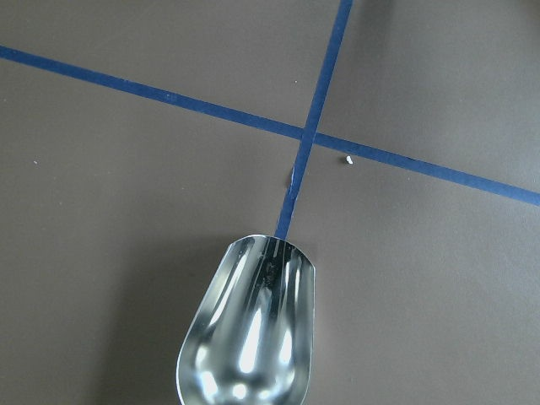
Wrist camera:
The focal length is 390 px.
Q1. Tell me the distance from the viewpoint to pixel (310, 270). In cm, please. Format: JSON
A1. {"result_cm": 31.5}

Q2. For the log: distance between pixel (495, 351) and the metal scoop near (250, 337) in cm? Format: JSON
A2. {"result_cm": 20.2}

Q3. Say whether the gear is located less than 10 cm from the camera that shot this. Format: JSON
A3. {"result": null}

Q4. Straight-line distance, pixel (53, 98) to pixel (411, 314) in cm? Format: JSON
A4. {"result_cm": 34.7}

